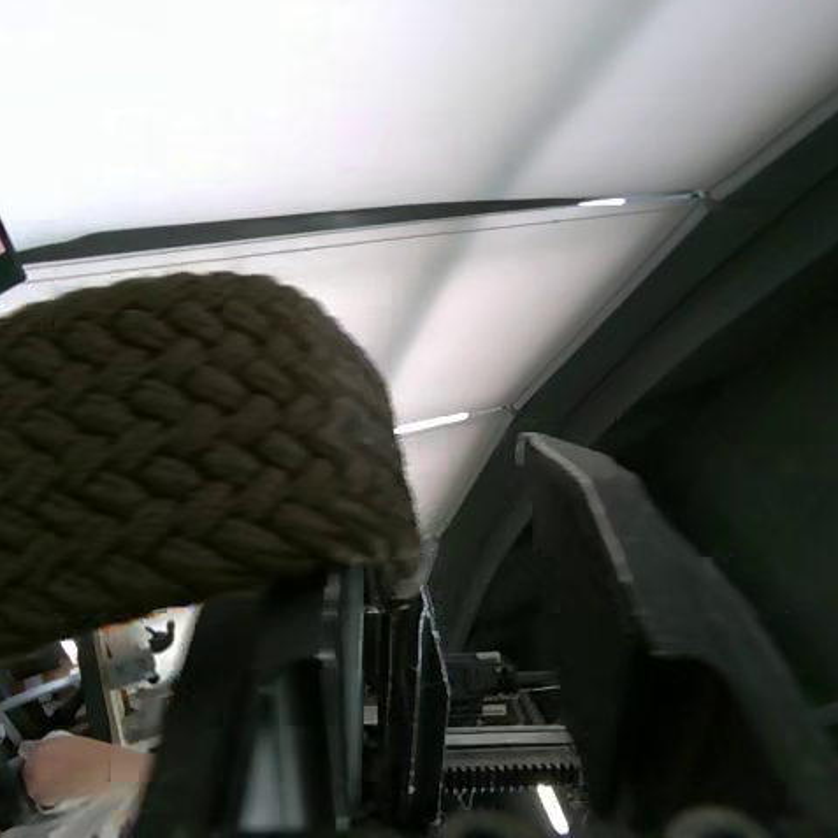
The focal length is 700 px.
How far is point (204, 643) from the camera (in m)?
0.061
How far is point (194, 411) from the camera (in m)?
0.069
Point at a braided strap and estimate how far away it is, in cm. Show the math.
Position in the image: (93, 471)
Opposite edges: (51, 300), (126, 619)
Span in the image = sqrt((126 - 51)^2 + (619 - 300)^2) = 328 px
True span: about 3.5 cm
Distance from the camera = focal length * true span / span in the image = 700 * 3.5 / 328 = 7.5 cm
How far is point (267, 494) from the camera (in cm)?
6.7
